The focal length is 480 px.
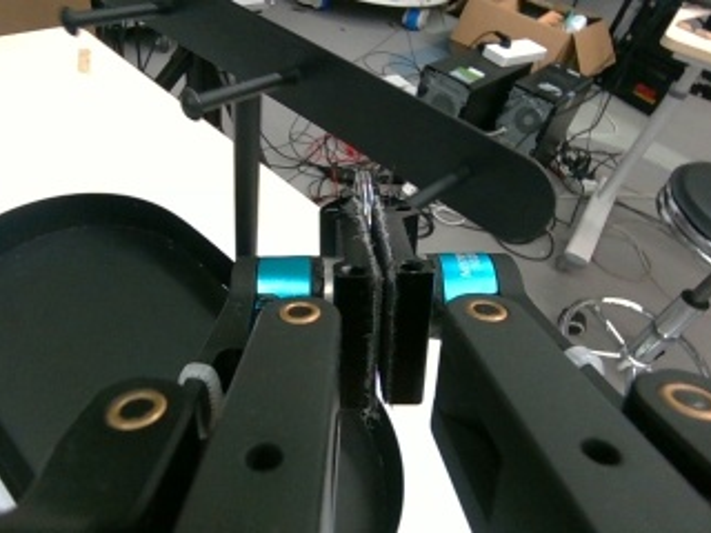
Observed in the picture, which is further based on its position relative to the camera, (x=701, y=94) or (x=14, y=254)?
(x=701, y=94)

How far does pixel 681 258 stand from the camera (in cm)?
154.5

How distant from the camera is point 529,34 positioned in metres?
2.047

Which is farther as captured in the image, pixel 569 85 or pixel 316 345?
pixel 569 85

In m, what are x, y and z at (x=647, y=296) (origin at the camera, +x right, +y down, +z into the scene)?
(0.808, 0.083, 1.384)

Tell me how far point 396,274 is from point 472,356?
26mm

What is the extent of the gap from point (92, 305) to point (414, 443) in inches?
8.22

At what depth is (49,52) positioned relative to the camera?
49.4 cm

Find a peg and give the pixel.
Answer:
[445,183]

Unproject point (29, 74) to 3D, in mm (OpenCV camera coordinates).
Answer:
(-323, -191, 457)

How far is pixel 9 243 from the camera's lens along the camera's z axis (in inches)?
11.68

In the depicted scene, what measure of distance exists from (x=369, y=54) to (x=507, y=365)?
2336mm

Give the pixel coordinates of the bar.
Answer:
(356, 101)

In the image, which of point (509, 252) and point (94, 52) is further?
point (509, 252)

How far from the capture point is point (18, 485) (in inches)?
8.25

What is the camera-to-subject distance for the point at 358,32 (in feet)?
7.729

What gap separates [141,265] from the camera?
315 millimetres

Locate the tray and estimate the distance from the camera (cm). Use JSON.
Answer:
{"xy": [81, 323], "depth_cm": 27.7}

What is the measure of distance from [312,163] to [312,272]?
1.540 meters

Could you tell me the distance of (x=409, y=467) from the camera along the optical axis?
260 mm
